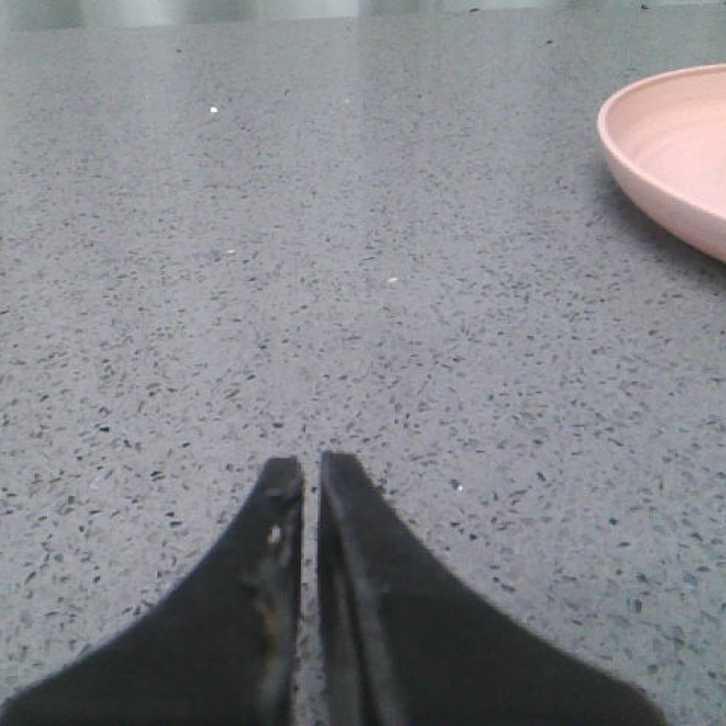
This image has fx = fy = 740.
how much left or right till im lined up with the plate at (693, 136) The lateral shift required before the jaws line up with the plate at (693, 136) is 178mm right.
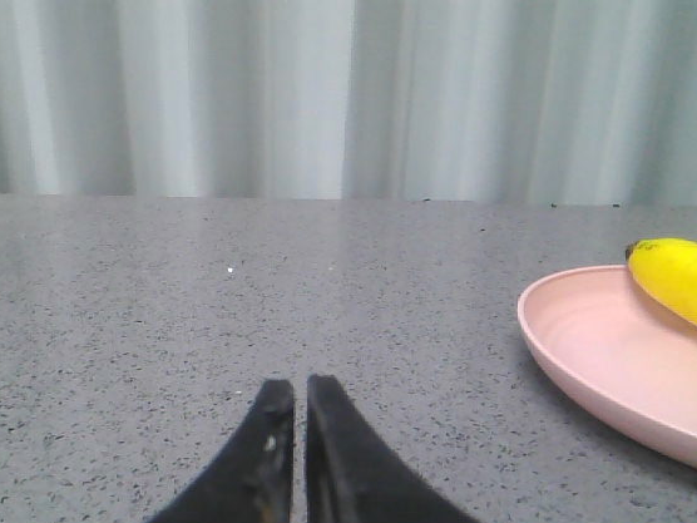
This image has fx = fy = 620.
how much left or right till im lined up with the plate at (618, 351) The lateral shift required before the jaws line up with the plate at (618, 351) is 181mm right.
